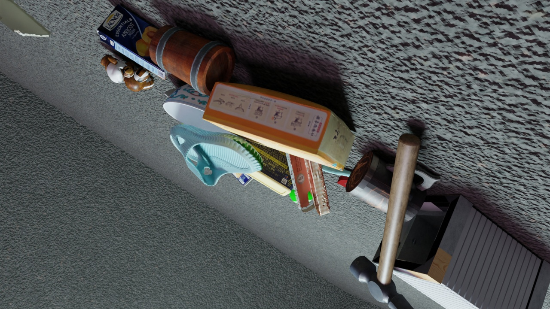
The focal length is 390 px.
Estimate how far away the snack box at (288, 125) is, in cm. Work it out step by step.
Endpoints: (208, 98), (352, 146)
True size ≈ 23.6 cm
Size in the image = sqrt((352 - 208)^2 + (146 - 98)^2) = 152 px
Depth = focal length * true size / size in the image = 390 * 23.6 / 152 = 60.6 cm
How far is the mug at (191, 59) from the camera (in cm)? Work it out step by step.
Endpoints: (149, 45), (231, 75)
True size ≈ 13.9 cm
Size in the image = sqrt((231 - 149)^2 + (75 - 45)^2) = 87 px
Depth = focal length * true size / size in the image = 390 * 13.9 / 87 = 62.3 cm
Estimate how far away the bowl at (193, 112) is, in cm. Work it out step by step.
Endpoints: (167, 96), (230, 133)
True size ≈ 13.4 cm
Size in the image = sqrt((230 - 167)^2 + (133 - 96)^2) = 73 px
Depth = focal length * true size / size in the image = 390 * 13.4 / 73 = 71.6 cm
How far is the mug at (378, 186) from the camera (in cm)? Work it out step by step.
Endpoints: (355, 165), (423, 201)
True size ≈ 12.8 cm
Size in the image = sqrt((423 - 355)^2 + (201 - 165)^2) = 77 px
Depth = focal length * true size / size in the image = 390 * 12.8 / 77 = 64.8 cm
